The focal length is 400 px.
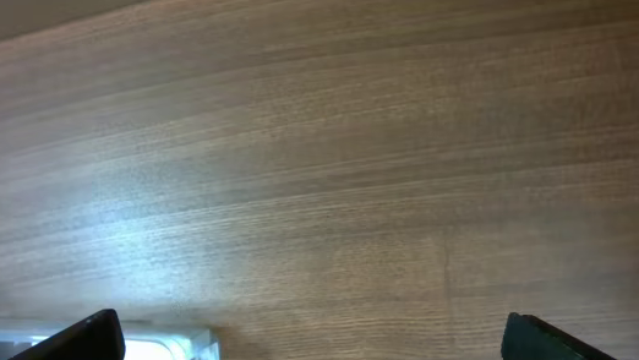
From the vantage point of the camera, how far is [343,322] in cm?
33.9

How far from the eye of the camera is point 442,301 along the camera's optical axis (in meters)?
0.328

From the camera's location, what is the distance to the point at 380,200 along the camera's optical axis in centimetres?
35.1

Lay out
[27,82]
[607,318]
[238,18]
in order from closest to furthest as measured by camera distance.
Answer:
[607,318]
[238,18]
[27,82]

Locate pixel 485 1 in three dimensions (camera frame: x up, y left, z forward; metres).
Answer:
(0.164, -0.153, 0.363)

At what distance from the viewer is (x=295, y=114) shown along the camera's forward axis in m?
0.378

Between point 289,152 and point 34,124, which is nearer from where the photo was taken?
point 289,152

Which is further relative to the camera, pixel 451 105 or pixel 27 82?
pixel 27 82

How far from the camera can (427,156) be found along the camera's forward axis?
0.350m

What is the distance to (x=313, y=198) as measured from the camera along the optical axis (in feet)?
1.186

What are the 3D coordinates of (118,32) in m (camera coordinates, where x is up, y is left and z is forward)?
(0.159, 0.217, 0.429)

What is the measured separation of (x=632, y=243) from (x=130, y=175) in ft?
1.479

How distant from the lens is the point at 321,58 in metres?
0.383

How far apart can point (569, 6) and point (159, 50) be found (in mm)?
395

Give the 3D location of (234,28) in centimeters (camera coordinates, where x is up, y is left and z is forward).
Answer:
(15.3, 8.6, 40.5)

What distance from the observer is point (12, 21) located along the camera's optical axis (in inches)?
17.09

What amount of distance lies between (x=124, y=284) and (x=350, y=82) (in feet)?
0.951

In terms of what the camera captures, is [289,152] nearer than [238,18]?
Yes

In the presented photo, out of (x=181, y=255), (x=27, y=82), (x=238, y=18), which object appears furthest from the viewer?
(x=27, y=82)

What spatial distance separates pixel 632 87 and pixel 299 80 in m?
0.288

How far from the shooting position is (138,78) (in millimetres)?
415

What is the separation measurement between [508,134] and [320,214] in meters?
0.178

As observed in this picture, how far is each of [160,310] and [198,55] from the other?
0.253 m
